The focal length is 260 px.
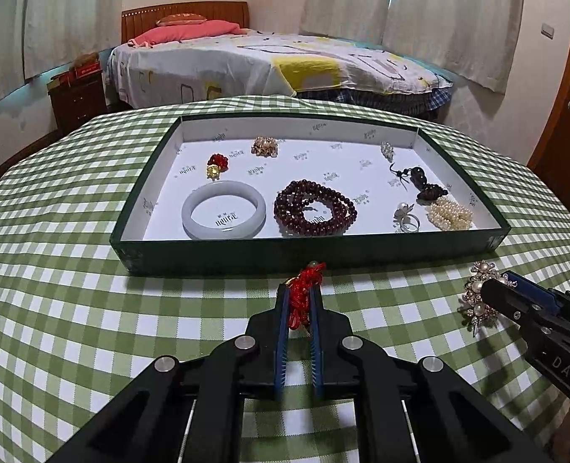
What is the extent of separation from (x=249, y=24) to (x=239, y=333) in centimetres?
309.6

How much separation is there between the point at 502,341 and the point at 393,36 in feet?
6.314

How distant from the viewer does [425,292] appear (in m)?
0.169

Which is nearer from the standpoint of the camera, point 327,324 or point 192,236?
point 327,324

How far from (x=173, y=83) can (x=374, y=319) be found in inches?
38.76

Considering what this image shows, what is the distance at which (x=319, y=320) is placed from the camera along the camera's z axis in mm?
90

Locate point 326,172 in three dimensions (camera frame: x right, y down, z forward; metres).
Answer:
(0.044, -0.064, 0.269)

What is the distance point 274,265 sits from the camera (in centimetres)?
16.6

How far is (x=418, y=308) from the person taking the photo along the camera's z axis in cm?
15.9

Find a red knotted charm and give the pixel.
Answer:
[303, 288]

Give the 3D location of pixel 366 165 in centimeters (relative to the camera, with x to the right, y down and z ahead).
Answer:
(9.6, -7.8, 28.7)

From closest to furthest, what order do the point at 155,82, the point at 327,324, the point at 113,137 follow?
the point at 327,324 → the point at 113,137 → the point at 155,82

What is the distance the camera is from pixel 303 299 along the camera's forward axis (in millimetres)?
122

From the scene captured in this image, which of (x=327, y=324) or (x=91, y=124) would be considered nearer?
(x=327, y=324)

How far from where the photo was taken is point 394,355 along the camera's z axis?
135 millimetres

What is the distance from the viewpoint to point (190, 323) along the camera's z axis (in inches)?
5.66

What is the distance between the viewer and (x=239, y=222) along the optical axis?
0.205 meters

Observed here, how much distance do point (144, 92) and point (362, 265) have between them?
4.544ft
